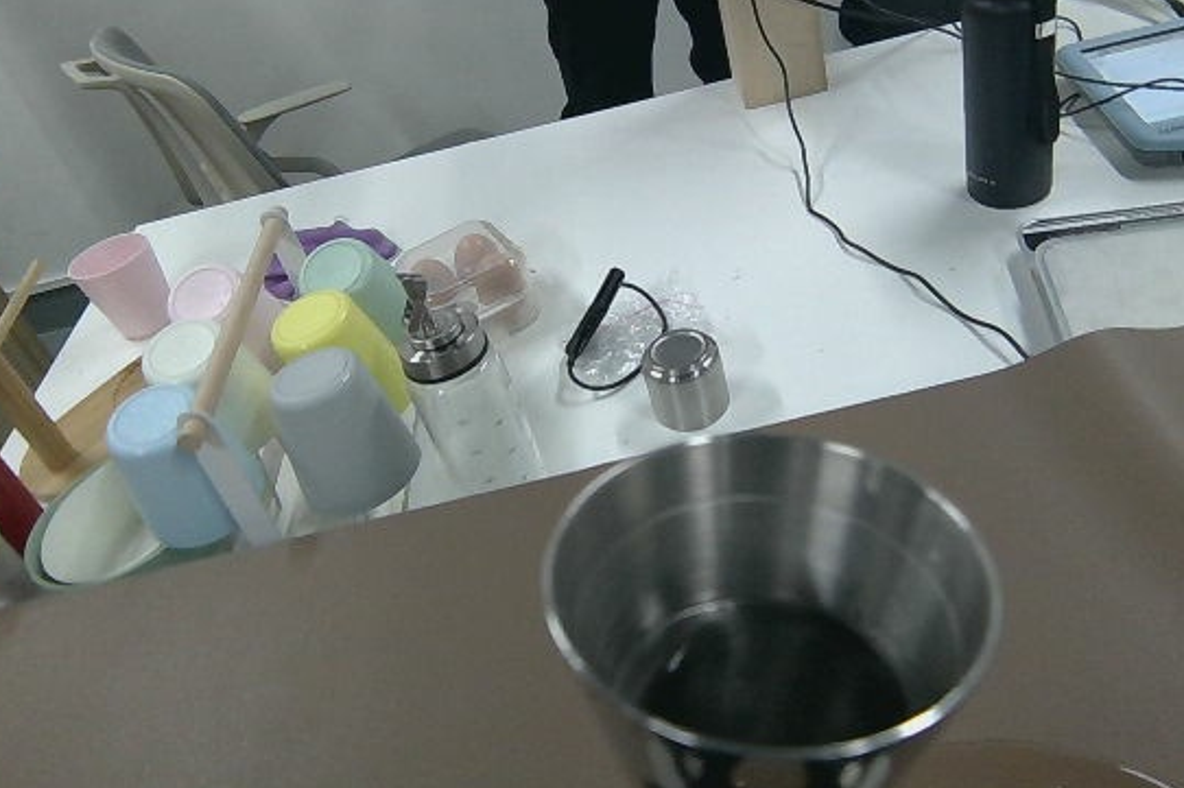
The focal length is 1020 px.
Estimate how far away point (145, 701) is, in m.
0.51
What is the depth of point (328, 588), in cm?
54.0
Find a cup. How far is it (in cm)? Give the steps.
Position in the image: (121, 273)
Endpoints: (96, 306), (158, 265)
Size in the image = √((158 − 96)² + (306 − 265)²) = 74 px
Physical size ≈ 6.6 cm
Depth = focal length × physical size ÷ size in the image = 1020 × 6.6 ÷ 74 = 91.0 cm
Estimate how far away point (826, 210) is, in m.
0.93
